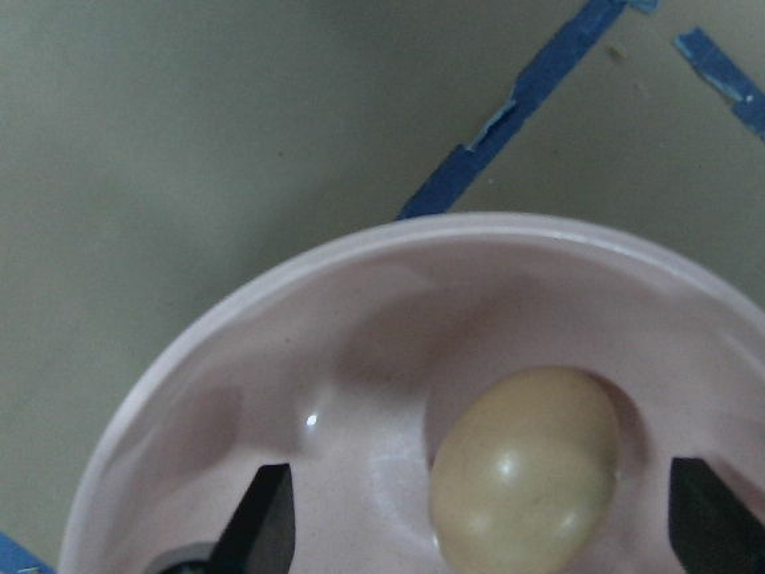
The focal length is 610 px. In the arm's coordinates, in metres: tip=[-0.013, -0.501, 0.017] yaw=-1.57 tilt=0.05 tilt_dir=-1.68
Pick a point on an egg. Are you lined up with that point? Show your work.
Egg: pixel (525, 471)
Going straight down, the gripper lands at: (476, 477)
Offset right in the picture ~ 0.011 m
Offset up in the picture ~ 0.007 m
Picture right, in the arm's axes = (cos(yaw), sin(yaw)) = (cos(-1.57), sin(-1.57)) = (0.001, -1.000)
Picture up, in the arm's axes = (-sin(yaw), cos(yaw)) = (1.000, 0.001)
Move = offset right * picture right + offset up * picture up = 0.011 * (0.001, -1.000) + 0.007 * (1.000, 0.001) = (0.007, -0.011) m
Target = tip + move = (-0.013, -0.501) + (0.007, -0.011) = (-0.006, -0.512) m
Distance to move = sqrt(0.007**2 + (-0.011)**2) = 0.013 m
Lined up (within 0.02 m)? 0.013 < 0.02, so yes
